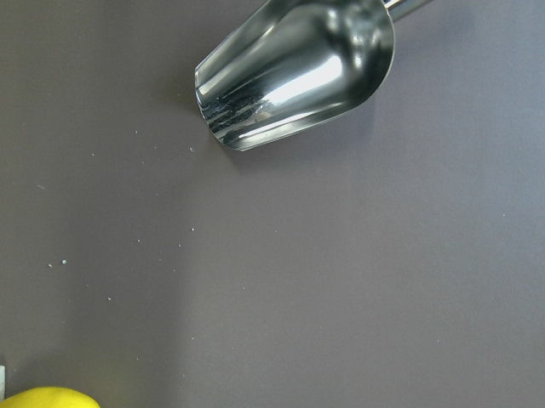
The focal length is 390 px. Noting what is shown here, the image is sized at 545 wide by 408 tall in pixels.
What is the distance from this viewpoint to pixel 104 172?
0.305 m

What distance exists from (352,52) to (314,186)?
103 mm

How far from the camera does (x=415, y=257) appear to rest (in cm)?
31.8

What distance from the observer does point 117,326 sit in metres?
0.309

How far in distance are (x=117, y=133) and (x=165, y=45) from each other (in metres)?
0.077

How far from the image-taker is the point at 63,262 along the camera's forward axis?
306mm

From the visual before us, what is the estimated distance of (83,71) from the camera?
0.993ft

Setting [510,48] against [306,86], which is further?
[510,48]

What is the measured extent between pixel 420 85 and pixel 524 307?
0.662ft

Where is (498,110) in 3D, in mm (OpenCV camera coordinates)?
(182, -75, 318)

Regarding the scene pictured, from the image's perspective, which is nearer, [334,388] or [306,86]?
[306,86]

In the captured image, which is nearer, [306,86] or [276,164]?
[306,86]

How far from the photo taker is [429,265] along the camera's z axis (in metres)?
0.319

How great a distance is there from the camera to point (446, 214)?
0.319 metres

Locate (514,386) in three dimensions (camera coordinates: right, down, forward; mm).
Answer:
(200, 153, 325)

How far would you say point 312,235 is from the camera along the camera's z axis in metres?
0.314

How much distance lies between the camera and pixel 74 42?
0.990 feet

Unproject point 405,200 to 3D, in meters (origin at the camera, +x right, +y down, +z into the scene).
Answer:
(0.106, -0.002, 0.317)

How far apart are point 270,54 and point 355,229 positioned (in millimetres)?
149

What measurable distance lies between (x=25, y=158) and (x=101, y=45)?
0.105 m

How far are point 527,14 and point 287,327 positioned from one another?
32.0 cm
